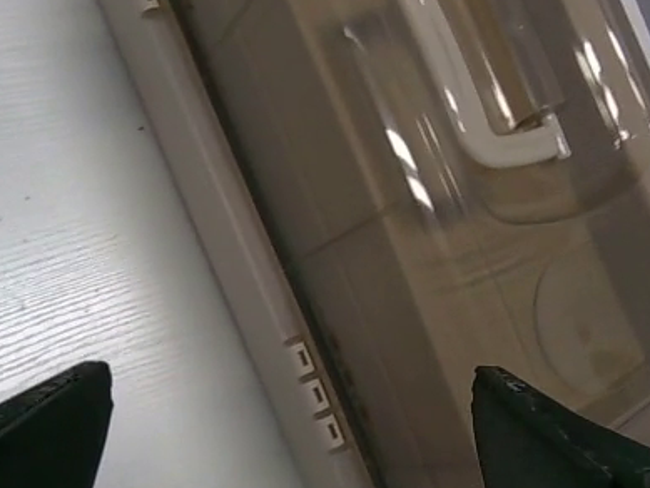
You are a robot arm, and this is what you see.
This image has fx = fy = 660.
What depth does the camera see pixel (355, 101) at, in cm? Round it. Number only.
27
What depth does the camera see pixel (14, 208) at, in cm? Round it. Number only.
39
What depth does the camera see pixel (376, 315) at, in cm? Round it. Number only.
29
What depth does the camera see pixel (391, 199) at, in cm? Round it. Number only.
27
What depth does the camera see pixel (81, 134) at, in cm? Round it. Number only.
42
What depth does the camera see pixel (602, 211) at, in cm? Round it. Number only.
31
